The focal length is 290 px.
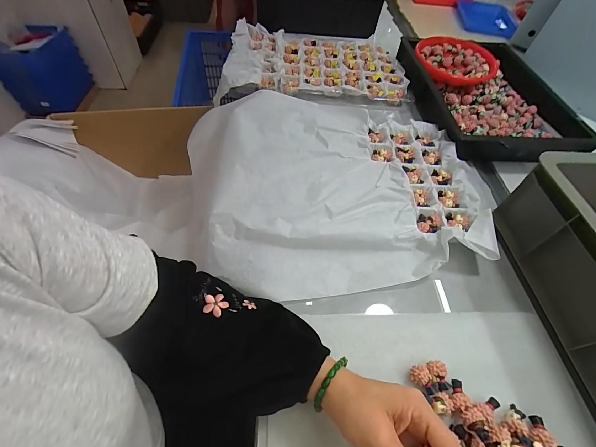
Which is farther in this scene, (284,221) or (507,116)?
(507,116)

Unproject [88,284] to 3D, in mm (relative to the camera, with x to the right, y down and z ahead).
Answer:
(-156, 46, 212)

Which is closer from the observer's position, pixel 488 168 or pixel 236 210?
pixel 236 210

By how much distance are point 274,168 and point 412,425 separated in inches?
13.68

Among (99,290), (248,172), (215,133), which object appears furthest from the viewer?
(215,133)

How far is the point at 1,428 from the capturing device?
14.7 centimetres

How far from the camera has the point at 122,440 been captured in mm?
215

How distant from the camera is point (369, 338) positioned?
0.337 m

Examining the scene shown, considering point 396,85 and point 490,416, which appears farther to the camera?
point 396,85

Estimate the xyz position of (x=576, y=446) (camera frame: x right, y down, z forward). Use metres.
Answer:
(0.283, 0.226, 0.292)

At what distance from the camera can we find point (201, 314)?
11.25 inches

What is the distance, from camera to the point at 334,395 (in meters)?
0.236

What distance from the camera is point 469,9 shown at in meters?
0.998

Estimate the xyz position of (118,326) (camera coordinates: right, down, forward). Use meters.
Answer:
(-0.156, 0.090, 0.247)

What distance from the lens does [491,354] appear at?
0.335m

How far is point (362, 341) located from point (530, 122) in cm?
62.0

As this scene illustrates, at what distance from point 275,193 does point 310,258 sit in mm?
108

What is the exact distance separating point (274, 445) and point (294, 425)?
0.024 m

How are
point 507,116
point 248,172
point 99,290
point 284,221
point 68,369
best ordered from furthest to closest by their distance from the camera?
point 507,116 → point 248,172 → point 284,221 → point 99,290 → point 68,369

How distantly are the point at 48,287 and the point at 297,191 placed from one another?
30.0 cm

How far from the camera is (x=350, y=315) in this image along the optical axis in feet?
1.156

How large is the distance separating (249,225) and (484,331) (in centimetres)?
32.3

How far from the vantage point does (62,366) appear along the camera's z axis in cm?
18.0
